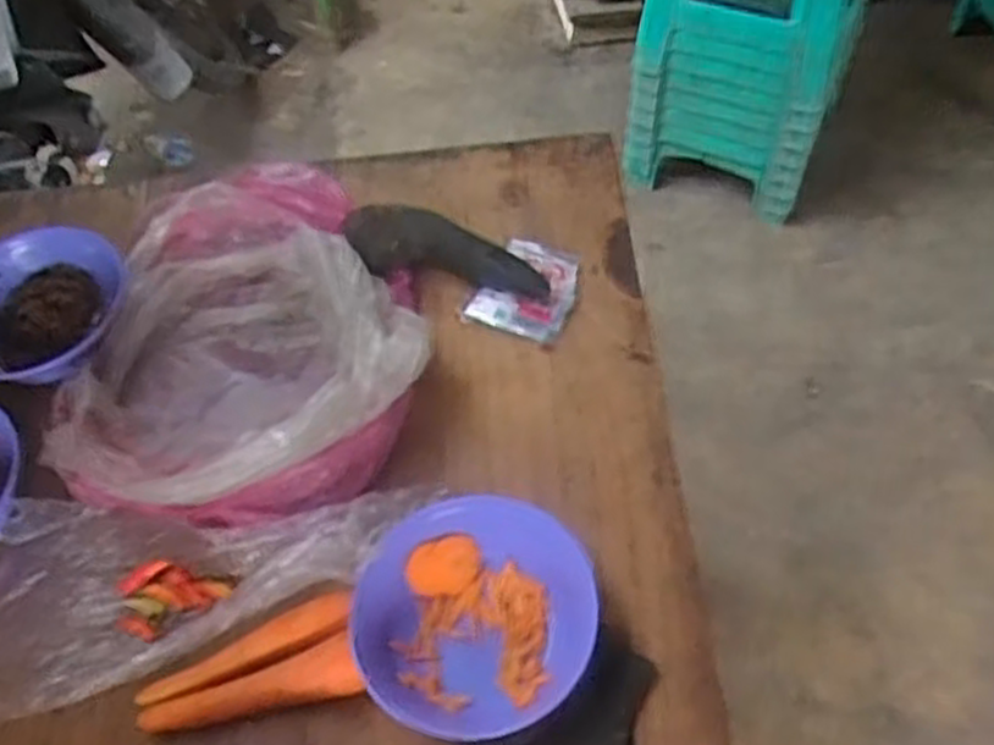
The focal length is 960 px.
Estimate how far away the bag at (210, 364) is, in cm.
72.7
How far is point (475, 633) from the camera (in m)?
0.561
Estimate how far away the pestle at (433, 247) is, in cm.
77.8
